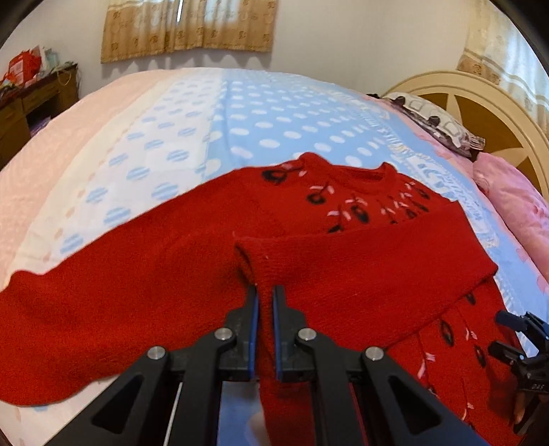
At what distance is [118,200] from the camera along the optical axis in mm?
185

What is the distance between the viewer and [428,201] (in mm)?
287

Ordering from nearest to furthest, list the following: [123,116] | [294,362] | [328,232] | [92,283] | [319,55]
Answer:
[294,362]
[92,283]
[328,232]
[123,116]
[319,55]

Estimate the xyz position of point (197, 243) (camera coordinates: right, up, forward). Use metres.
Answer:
(-0.058, -0.015, 0.156)

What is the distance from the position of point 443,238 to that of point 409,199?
0.079 metres

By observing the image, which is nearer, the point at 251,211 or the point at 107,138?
the point at 251,211

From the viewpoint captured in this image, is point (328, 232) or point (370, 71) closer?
point (328, 232)

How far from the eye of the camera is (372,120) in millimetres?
566

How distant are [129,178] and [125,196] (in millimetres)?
33

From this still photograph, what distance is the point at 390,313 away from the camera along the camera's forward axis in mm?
140

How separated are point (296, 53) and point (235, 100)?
1.669 m

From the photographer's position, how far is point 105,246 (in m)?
0.141

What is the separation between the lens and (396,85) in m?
1.287

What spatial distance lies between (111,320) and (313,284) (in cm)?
14.3

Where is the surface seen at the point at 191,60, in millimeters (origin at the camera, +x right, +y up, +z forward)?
(-685, 1422, 1384)

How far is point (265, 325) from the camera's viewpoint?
10.7cm

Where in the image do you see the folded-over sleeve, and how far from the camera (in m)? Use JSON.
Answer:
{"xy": [361, 275], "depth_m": 0.159}

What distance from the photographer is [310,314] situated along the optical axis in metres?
0.130
